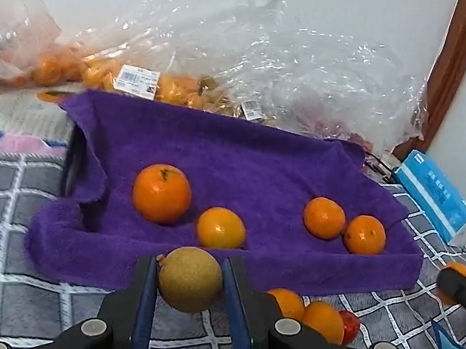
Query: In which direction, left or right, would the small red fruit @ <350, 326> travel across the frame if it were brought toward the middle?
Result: left
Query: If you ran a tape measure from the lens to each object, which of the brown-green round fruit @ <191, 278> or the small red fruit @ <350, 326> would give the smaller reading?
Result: the brown-green round fruit
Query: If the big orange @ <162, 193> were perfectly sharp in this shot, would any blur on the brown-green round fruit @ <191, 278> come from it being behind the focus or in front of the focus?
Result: in front of the focus
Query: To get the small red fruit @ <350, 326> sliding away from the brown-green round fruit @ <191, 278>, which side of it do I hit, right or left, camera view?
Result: left
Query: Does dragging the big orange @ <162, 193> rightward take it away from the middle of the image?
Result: no
